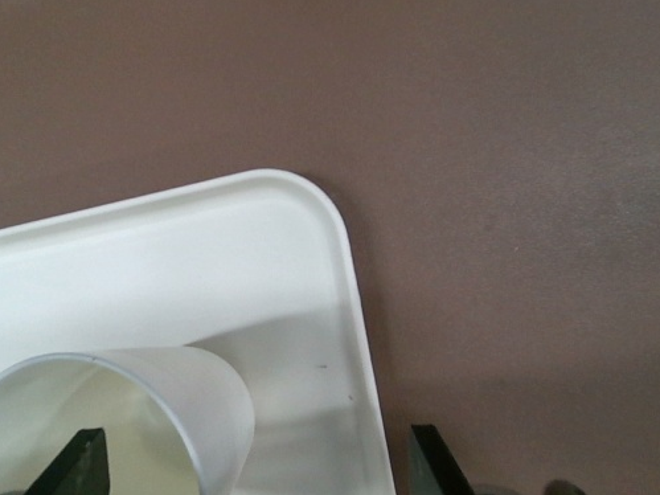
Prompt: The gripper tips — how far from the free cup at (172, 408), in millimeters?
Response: Measured from the fingertips, the free cup at (172, 408) is 40 mm away.

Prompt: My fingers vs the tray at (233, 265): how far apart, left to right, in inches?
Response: To line the gripper up with the tray at (233, 265), it needs to move 0.5 in to the left.

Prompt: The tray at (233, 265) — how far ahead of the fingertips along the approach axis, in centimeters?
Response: The gripper's remaining advance to be level with the tray at (233, 265) is 5.3 cm.

